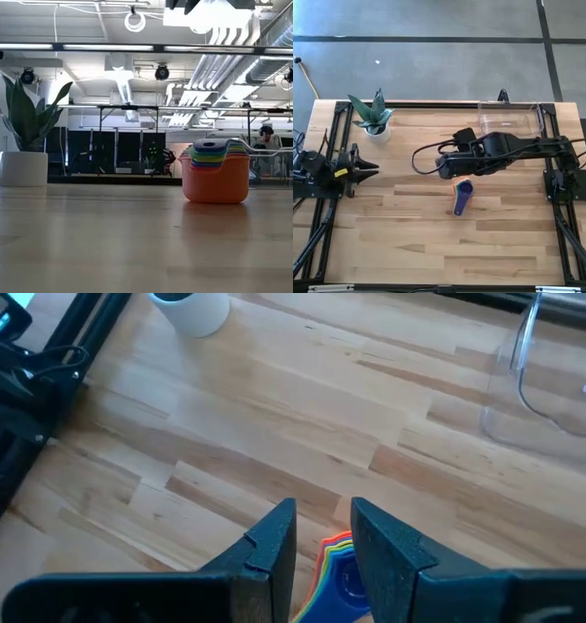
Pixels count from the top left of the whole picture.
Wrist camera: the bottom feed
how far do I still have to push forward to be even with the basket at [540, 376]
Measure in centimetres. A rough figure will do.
Counting only the direction the gripper points, the basket at [540, 376] is ahead of the jaw tips by 29cm.
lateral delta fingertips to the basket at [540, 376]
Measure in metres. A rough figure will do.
I need to move sideways to line up with the basket at [540, 376], and the move is 0.30m right.
